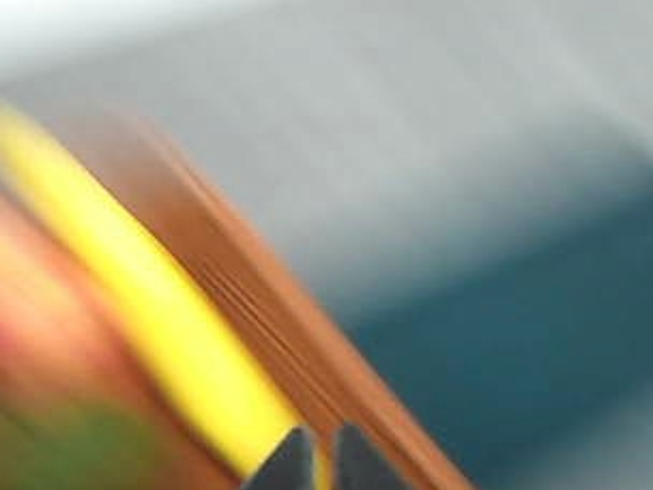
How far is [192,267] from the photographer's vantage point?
48.2 centimetres

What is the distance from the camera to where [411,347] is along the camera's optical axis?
49.1 centimetres

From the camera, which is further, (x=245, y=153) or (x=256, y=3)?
(x=256, y=3)

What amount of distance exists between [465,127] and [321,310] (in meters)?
0.19

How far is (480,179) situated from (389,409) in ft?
0.78

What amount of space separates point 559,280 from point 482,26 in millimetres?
258

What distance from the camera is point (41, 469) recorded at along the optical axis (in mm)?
382

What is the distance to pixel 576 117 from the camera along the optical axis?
64.1 centimetres

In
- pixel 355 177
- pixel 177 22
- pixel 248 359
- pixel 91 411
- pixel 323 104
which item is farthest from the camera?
pixel 177 22

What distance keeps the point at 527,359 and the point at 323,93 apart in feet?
0.81

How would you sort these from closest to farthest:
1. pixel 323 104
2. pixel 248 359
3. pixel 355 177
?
pixel 248 359
pixel 355 177
pixel 323 104

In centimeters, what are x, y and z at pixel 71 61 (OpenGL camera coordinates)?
(-17.2, 12.4, -65.5)

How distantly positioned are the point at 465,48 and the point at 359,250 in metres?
0.22

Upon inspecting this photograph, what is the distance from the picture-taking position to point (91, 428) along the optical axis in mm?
399

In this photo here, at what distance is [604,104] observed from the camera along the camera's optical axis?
0.65 meters

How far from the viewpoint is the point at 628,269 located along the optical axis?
53.5 centimetres

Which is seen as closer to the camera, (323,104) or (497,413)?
(497,413)

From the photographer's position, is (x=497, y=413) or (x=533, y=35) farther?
(x=533, y=35)

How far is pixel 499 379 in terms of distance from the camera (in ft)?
1.57

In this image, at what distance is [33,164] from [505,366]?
0.806 feet

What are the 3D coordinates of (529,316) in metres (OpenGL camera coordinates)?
(0.105, -0.037, -0.508)

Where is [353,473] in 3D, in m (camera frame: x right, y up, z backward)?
(0.003, -0.025, -0.107)

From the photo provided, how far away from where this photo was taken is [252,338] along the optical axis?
17.59 inches
